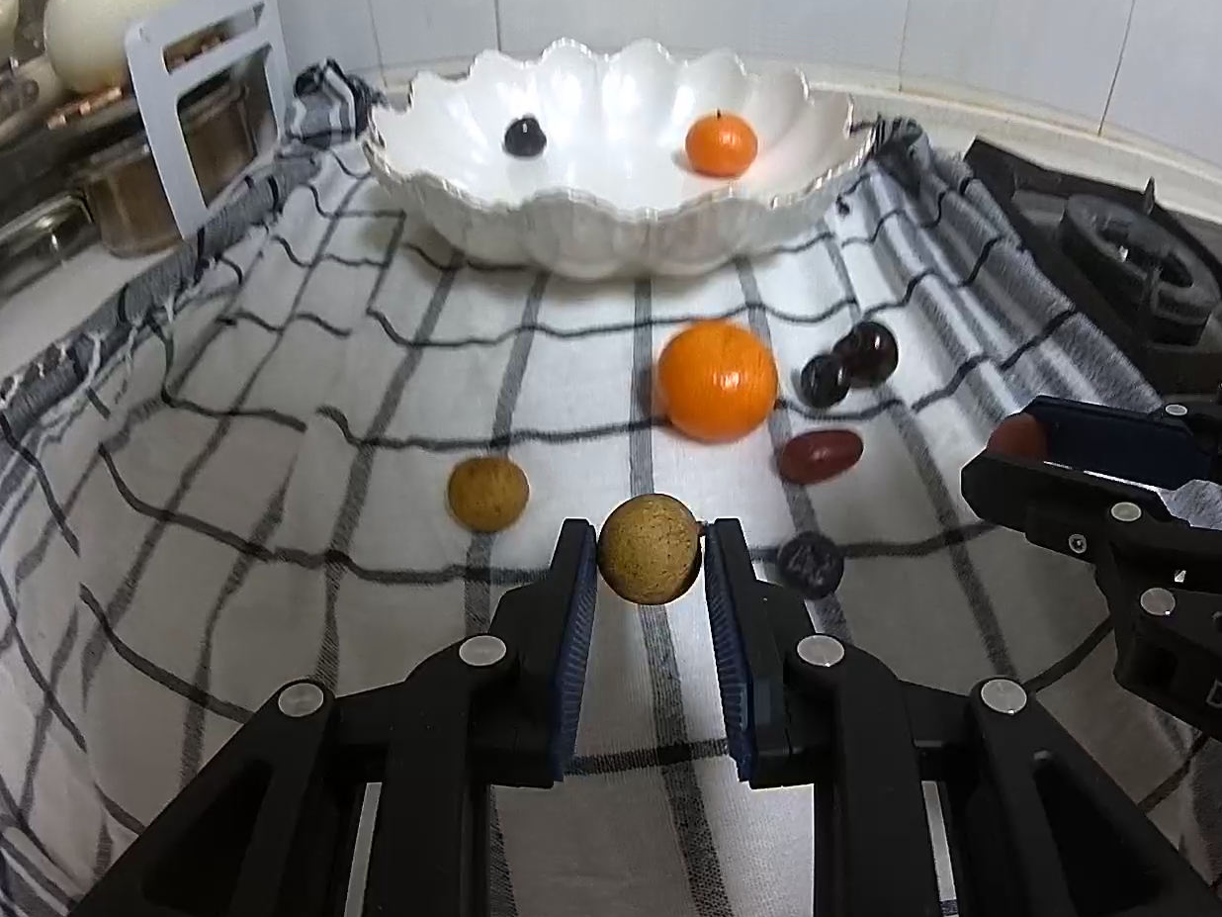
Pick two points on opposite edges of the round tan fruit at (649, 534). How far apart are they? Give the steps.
Physical size ≈ 2.3 cm
Edge pixels: (646, 606), (652, 492)
Size in the image = √((652 − 646)² + (606 − 492)²) = 114 px
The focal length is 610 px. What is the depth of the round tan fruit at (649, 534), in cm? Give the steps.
Distance from the camera = focal length × physical size ÷ size in the image = 610 × 2.3 ÷ 114 = 12.3 cm
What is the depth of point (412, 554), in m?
0.18
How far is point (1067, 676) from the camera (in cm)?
15.0
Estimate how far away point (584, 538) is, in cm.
11.1
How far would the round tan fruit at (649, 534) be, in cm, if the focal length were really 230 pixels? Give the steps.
Distance from the camera = focal length × physical size ÷ size in the image = 230 × 2.3 ÷ 114 = 4.6 cm
